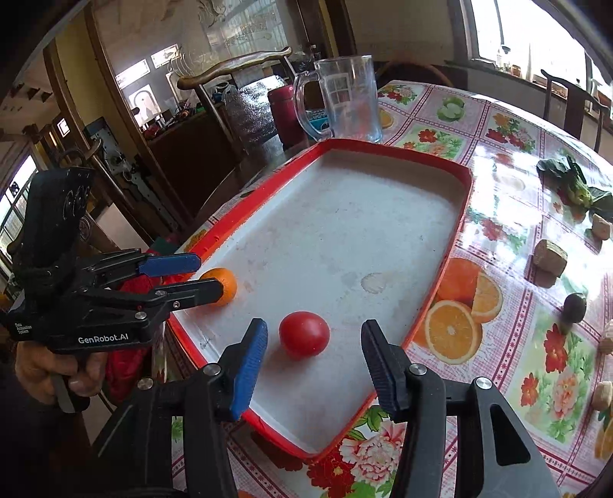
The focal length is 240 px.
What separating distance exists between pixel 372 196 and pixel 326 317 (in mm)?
147

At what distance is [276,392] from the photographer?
145mm

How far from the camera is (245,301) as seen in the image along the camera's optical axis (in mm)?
198

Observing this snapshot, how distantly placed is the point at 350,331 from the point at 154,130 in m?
1.307

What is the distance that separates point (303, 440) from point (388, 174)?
283 millimetres

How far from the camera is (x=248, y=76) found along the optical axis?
0.564 m

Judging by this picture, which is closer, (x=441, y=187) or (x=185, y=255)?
(x=185, y=255)

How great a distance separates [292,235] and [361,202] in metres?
0.082

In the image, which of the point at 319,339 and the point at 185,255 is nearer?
the point at 319,339

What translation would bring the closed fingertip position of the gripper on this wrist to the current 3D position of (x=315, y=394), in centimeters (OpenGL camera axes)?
(0.1, -5.0, -0.9)

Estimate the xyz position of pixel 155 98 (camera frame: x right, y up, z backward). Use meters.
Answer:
(-2.778, 2.918, -2.687)

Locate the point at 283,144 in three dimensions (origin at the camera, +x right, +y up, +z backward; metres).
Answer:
(-0.066, 0.270, -0.489)

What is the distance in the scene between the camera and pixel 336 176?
0.931ft

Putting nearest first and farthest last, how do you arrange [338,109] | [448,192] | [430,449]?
1. [430,449]
2. [448,192]
3. [338,109]

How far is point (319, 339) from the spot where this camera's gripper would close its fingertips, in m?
0.016

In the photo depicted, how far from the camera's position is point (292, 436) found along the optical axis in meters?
0.122

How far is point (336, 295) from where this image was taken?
0.183 m

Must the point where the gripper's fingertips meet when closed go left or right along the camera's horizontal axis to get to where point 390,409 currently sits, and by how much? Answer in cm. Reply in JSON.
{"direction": "right", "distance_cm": 2.5}

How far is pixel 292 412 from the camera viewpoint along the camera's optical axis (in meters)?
0.133

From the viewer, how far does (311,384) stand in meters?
0.143

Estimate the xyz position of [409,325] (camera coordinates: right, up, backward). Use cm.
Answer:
(6.8, -4.4, -15.3)

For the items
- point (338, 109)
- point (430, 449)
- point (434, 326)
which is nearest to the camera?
point (430, 449)

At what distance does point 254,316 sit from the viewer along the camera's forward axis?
0.187m

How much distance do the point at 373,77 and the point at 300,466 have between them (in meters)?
0.406

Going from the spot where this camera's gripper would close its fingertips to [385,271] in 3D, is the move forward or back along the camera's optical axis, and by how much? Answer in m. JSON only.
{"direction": "forward", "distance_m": 0.056}

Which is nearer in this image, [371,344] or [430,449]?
[430,449]

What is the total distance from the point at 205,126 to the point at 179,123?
0.445ft
